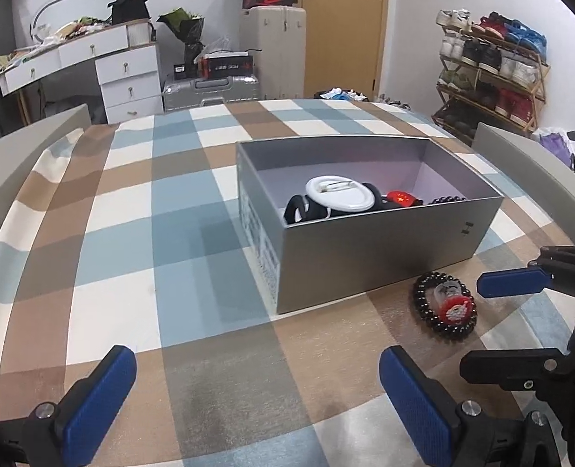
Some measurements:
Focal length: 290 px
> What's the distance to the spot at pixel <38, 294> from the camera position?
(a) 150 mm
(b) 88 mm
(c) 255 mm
a
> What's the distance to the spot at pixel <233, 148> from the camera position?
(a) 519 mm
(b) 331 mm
b
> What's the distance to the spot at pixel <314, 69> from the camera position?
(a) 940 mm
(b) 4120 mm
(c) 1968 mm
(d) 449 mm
c
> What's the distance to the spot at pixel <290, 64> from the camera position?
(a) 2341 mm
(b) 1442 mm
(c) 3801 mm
b
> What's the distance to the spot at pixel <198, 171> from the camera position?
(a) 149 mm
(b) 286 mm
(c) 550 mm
b
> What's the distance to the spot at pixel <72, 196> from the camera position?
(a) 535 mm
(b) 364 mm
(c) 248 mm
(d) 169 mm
c
